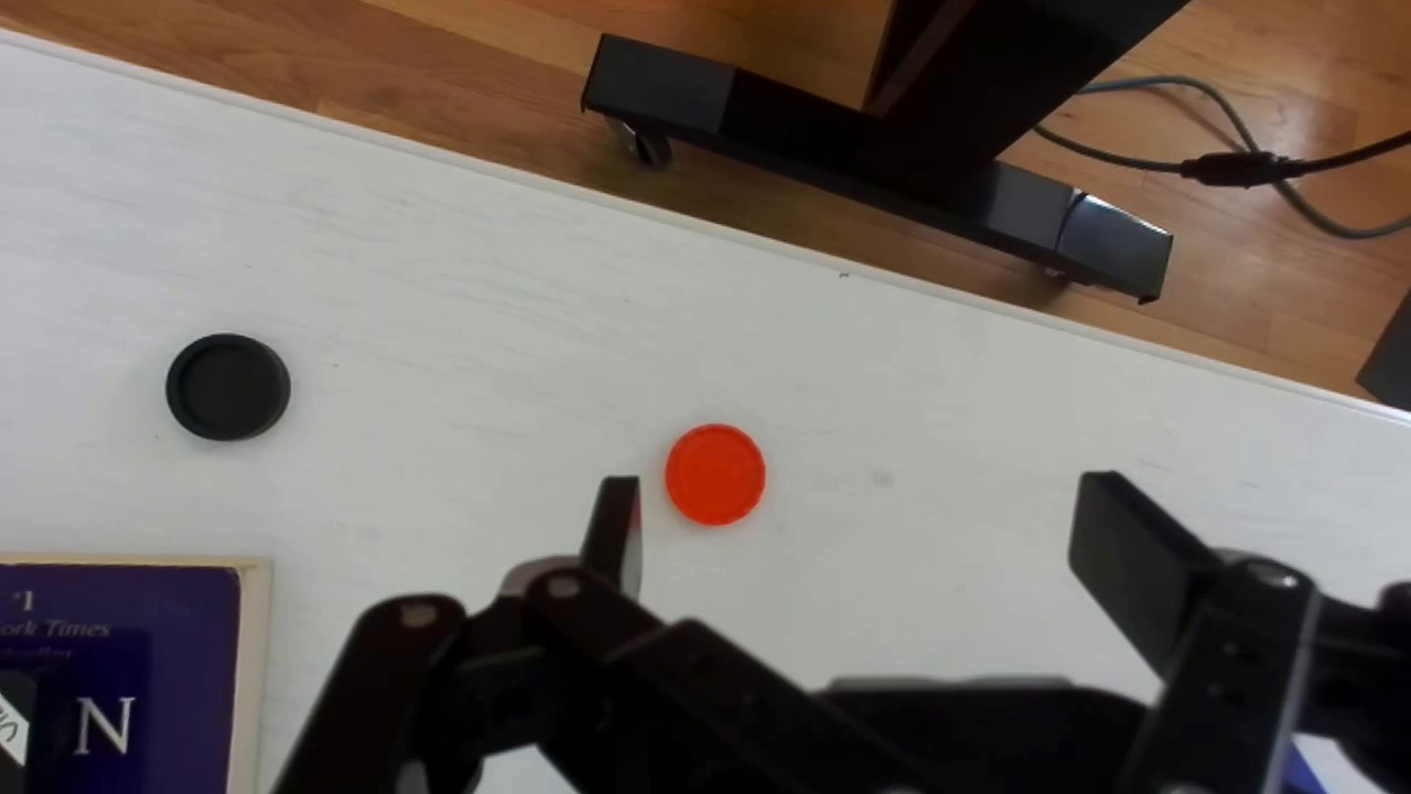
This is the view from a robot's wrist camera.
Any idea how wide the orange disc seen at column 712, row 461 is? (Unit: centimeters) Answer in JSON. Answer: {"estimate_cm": 3.2}
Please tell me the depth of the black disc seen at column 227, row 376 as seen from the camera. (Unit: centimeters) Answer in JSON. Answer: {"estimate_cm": 23.8}
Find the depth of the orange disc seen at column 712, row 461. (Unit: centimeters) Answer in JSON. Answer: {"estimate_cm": 25.6}
